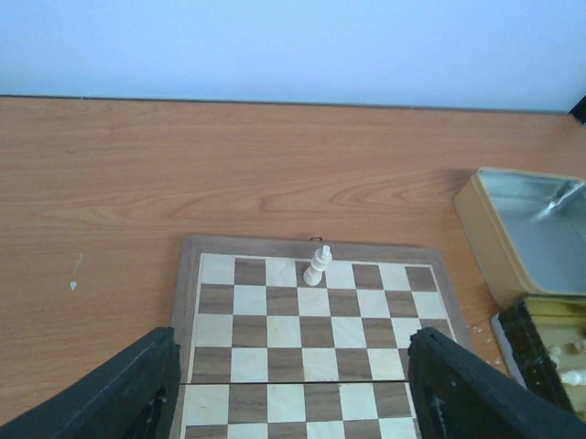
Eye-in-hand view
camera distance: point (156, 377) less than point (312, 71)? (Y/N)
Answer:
Y
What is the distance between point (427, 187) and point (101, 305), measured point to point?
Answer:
0.435 m
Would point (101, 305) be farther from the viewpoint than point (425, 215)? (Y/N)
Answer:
N
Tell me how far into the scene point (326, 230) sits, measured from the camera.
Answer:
0.432 m
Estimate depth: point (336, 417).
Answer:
0.287 m
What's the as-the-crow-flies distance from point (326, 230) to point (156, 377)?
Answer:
0.361 m
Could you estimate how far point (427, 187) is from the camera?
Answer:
0.515 m
